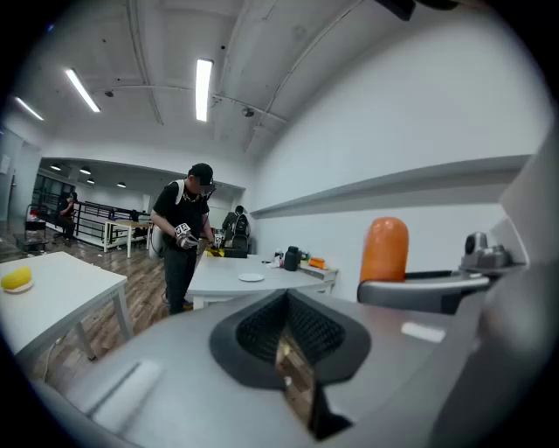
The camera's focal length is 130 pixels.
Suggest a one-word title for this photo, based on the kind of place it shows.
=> Workshop
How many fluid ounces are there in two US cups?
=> 16 fluid ounces
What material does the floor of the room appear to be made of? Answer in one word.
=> Wood
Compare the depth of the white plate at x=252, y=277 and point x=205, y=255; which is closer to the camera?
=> the white plate at x=252, y=277
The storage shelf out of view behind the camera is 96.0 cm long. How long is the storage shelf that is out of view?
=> The storage shelf is 96.0 cm long.
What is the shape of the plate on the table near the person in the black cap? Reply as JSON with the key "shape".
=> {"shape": "round"}
